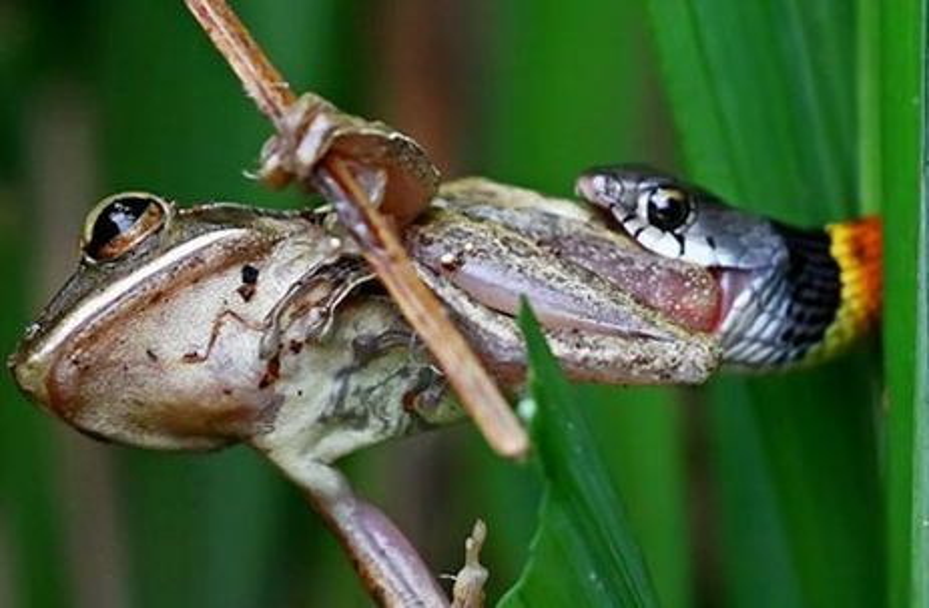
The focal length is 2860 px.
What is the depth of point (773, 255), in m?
0.244
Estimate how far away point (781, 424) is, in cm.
25.5
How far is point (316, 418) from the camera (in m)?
0.226
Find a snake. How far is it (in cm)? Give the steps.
Location: (753, 265)
Edges: (580, 177), (873, 326)
Span in the image = sqrt((873 - 580)^2 + (326 - 177)^2) = 329 px
Physical span ≈ 2.8 cm
Depth = focal length * physical span / span in the image = 2860 * 2.8 / 329 = 24.3 cm
